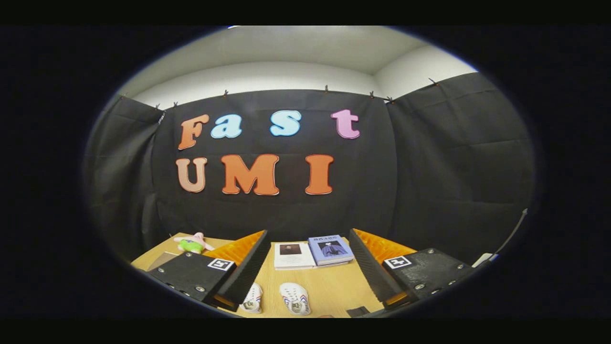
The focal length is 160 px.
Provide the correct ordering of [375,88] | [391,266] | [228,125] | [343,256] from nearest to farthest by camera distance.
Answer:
[391,266]
[343,256]
[228,125]
[375,88]

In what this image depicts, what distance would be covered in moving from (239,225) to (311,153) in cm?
64.2

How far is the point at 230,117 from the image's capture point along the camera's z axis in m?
0.786

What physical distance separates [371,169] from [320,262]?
642 millimetres

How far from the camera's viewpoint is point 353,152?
86.3 cm

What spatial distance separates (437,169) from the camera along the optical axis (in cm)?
61.1

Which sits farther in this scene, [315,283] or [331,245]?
[331,245]

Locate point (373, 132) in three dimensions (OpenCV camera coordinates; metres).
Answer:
(0.398, -0.325, 0.874)

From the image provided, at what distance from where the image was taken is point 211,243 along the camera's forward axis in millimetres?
756

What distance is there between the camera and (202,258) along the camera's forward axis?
70 mm

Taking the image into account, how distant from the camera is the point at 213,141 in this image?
784 mm

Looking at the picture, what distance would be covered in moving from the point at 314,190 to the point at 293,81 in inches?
38.81

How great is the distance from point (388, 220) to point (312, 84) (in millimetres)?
1284

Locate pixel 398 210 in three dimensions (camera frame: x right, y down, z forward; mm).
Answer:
(583, 246, 891)

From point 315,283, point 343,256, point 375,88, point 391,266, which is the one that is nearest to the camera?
point 391,266

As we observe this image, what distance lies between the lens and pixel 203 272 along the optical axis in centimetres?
5.6

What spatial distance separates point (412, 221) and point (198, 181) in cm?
134.1

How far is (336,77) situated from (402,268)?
1.450 m

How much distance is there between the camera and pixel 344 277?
503 mm

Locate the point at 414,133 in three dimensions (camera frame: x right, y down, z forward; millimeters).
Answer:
(611, -303, 732)

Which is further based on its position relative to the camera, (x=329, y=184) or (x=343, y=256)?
(x=329, y=184)

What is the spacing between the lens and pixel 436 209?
62.0 centimetres

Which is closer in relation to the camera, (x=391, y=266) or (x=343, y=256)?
(x=391, y=266)
